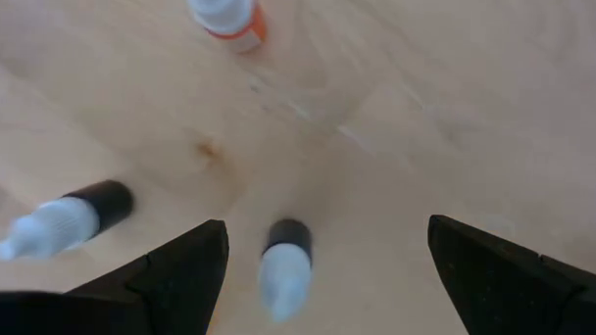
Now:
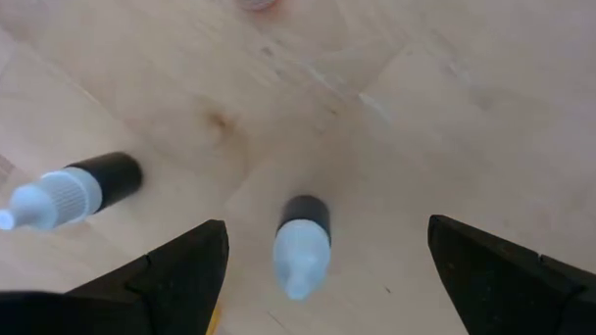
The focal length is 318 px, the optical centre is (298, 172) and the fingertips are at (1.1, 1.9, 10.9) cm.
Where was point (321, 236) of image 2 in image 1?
[303, 259]
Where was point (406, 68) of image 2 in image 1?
[381, 104]
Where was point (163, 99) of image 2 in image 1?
[154, 131]
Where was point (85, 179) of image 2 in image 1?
[80, 208]
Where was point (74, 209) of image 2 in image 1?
[69, 237]
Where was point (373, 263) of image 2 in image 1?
[355, 282]
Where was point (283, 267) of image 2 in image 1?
[269, 288]
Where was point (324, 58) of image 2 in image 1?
[307, 95]
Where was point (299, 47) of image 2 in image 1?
[283, 85]
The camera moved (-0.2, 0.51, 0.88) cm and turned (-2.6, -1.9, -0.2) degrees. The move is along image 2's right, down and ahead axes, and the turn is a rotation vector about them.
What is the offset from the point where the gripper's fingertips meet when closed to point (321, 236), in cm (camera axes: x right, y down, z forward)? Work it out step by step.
Match in image 1: (303, 259)
Lens distortion: small
With the camera's turn undone = (303, 259) rotated by (2.6, 1.9, 0.2) degrees = (313, 244)
Shift in x = 313 - 321 = -8 px, too small to triangulate
Estimated depth ≈ 10.2 cm
Right of the camera = (x - centre x) × depth / focal length = (321 - 298) × 10.2 / 318 = 0.7 cm
Down from the camera = (y - centre y) × depth / focal length = (236 - 172) × 10.2 / 318 = 2.1 cm
From the fingertips = (right, down, depth) - fingertips = (0.7, 2.1, 10.2) - (1.1, 1.9, 10.9) = (-0.4, 0.2, -0.7) cm
If I closed now, would that point be between the fingertips? yes
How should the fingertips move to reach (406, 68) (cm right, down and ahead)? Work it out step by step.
Match in image 1: (381, 104)
Lens distortion: small
With the camera's turn undone = (381, 104) rotated by (2.6, 1.9, 0.2) degrees = (394, 88)
Shift in y = 88 - 68 = 20 px
Pixels from centre = 88 - 172 = -84 px
Depth = (focal length × move down - pixels from centre × move ahead) / shift = (318 × 0.51 - (-84) × 0.88) / 20 = (162.18 - (-73.92)) / 20 = 236.1 / 20 = 11.8 cm
Right of the camera = (x - centre x) × depth / focal length = (406 - 298) × 11.8 / 318 = 4.0 cm
Down from the camera = (y - centre y) × depth / focal length = (68 - 172) × 11.8 / 318 = -3.9 cm
From the fingertips = (right, down, depth) - fingertips = (4.0, -3.9, 11.8) - (1.1, 1.9, 10.9) = (2.9, -5.8, 0.9) cm
If I closed now, would that point be between the fingertips? no
